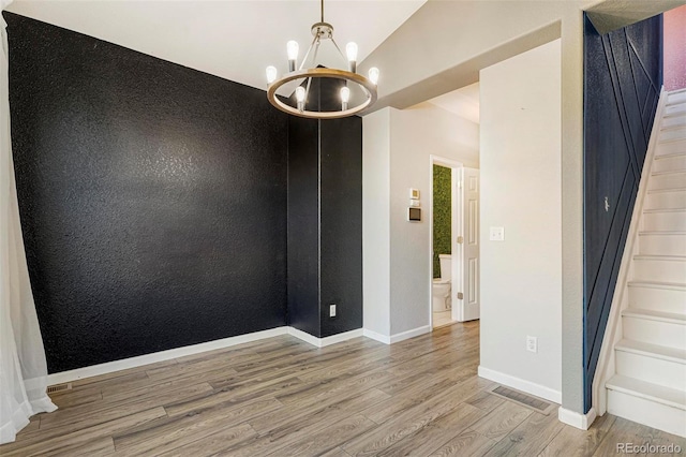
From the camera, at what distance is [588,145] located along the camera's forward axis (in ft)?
7.29

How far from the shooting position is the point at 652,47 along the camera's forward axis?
4.05m

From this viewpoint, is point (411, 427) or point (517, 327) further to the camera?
point (517, 327)

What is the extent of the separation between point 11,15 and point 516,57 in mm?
3829

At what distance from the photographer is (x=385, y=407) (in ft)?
7.98

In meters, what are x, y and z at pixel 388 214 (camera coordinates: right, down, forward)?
(0.49, -0.16, 3.82)

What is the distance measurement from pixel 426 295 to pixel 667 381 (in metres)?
2.23

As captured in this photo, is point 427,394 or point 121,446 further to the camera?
point 427,394

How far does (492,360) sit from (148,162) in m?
3.43

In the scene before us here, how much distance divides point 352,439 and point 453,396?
92 cm

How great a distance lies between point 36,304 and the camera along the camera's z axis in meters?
2.68

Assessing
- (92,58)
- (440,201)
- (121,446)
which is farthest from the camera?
(440,201)

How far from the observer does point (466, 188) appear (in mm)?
4723

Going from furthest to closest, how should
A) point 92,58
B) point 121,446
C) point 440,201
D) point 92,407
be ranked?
point 440,201 > point 92,58 > point 92,407 > point 121,446

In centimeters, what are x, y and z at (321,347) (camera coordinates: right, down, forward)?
(-23, 123, 365)

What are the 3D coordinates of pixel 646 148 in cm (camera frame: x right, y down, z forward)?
(312, -82, 362)

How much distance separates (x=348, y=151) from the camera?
13.0 ft

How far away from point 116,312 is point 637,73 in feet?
17.2

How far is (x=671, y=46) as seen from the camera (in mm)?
4809

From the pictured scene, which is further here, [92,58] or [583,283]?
[92,58]

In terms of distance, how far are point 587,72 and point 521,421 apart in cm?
225

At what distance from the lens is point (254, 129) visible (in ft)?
12.7

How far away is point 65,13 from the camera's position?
8.85ft
